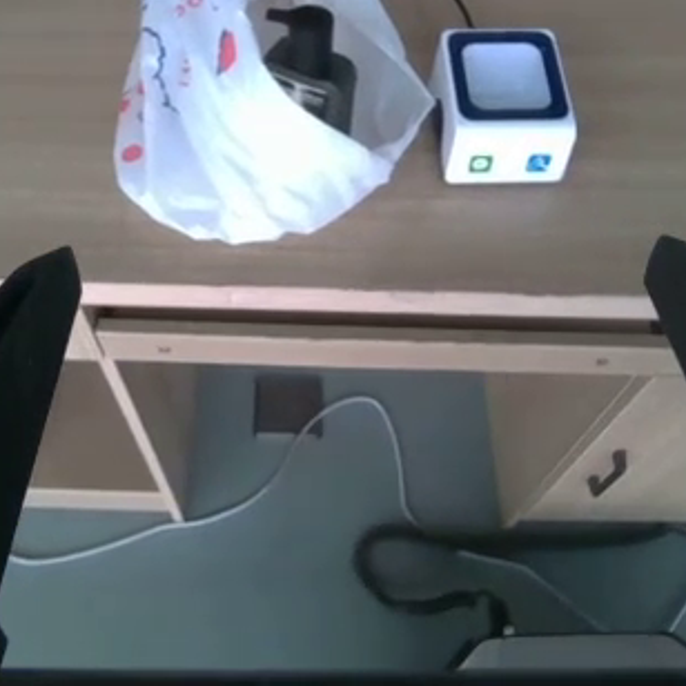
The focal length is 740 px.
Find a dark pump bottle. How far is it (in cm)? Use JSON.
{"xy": [315, 72], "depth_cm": 49.4}
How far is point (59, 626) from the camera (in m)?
1.049
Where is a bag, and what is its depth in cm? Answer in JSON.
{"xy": [239, 172], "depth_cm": 48.3}
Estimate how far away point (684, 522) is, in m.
1.114
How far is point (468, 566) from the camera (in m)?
1.119
